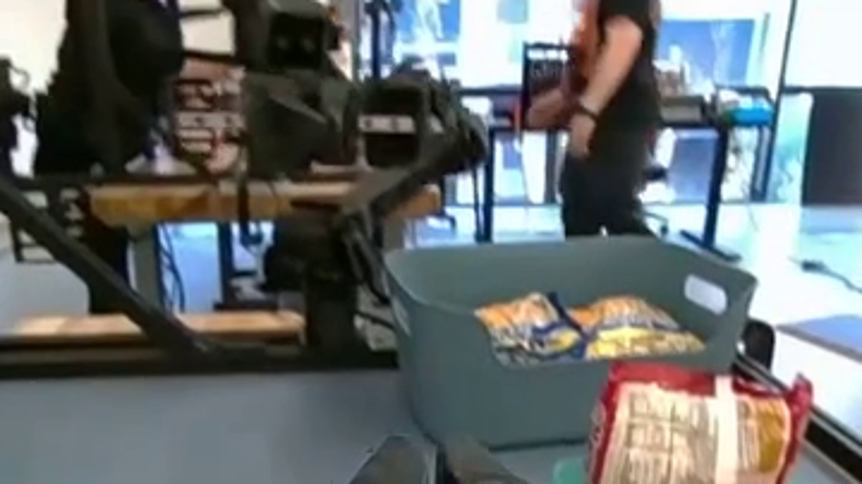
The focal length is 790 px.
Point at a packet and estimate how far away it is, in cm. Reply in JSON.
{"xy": [695, 430], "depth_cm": 39.5}
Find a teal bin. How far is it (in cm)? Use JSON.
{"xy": [508, 406], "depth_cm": 58.5}
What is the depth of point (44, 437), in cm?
66.0
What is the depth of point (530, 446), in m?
0.603
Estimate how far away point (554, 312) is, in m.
0.672
